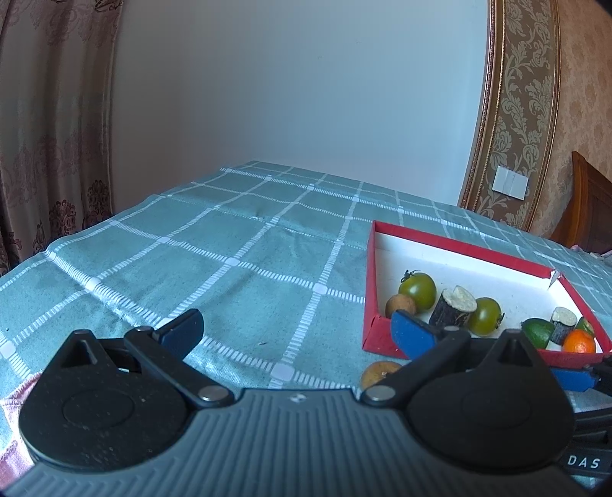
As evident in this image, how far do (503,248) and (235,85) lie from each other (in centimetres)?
82.1

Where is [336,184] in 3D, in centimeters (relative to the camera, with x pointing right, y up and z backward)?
(8.7, 12.8, -61.8)

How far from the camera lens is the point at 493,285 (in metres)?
0.30

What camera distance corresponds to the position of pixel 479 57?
638 mm

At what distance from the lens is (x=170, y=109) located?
779mm

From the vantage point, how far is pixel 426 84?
0.72 m

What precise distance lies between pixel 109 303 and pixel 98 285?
0.03 m

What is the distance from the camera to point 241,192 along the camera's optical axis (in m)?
0.47

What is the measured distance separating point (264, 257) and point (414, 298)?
15.3 cm

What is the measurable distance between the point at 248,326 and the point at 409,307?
0.408 feet

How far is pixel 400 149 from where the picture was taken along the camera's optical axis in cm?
81.6

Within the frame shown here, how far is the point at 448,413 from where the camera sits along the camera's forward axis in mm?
48

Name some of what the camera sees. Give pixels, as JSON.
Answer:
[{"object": "brown longan", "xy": [378, 373]}, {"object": "curtain", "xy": [45, 134]}]

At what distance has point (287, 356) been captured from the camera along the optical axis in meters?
0.18

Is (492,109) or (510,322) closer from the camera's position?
(510,322)

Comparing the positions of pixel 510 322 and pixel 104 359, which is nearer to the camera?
pixel 104 359

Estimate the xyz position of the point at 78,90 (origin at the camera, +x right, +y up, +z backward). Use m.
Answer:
(-0.673, 0.468, -0.586)
